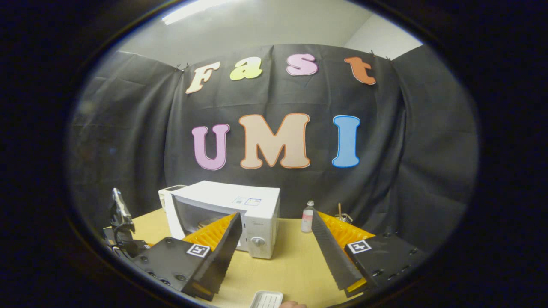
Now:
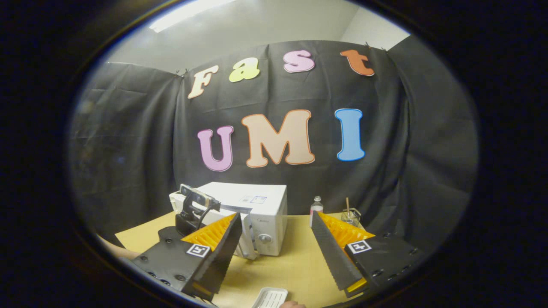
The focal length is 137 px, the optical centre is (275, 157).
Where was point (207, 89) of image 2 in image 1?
[206, 85]
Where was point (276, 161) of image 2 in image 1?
[271, 164]
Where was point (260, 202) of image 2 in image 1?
[254, 204]
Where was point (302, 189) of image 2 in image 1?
[295, 193]
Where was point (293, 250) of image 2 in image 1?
[286, 253]
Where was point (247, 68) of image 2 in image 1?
[249, 67]
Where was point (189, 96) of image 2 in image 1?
[187, 91]
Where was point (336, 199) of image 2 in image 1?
[328, 204]
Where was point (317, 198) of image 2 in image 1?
[311, 203]
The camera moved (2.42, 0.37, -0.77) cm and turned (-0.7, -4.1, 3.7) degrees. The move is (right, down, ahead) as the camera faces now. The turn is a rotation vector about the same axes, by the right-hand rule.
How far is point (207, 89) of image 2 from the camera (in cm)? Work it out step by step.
Same point in image 1: (206, 85)
Lens distortion: too large to triangulate
Estimated depth: about 78.8 cm
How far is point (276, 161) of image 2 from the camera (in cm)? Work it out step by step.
Same point in image 1: (271, 164)
Lens distortion: small
Without the rotation = (271, 164) rotated by (0.7, 4.1, -3.7) degrees = (281, 162)
Parallax in x = 281 - 276 = 5 px, too small to triangulate
Estimated depth: about 72.5 cm
